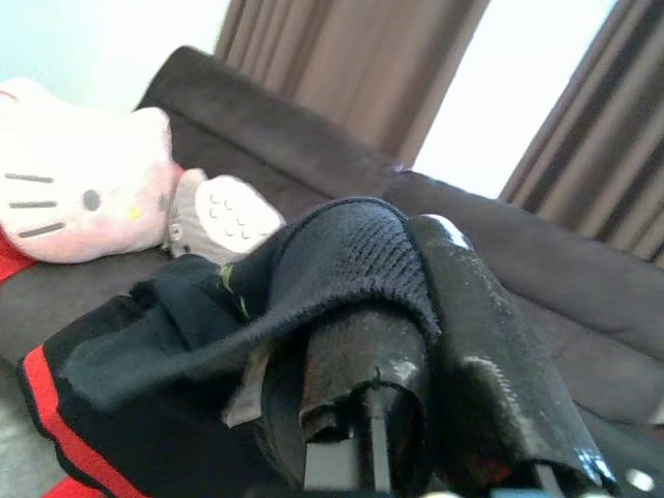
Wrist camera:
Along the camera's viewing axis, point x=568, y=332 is 1.024 m out.
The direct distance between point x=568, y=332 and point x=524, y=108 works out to 0.664 m.
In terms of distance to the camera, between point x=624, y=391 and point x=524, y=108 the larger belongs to point x=524, y=108.
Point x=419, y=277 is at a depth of 0.064 m.
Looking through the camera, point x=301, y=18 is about 1.412 m away.
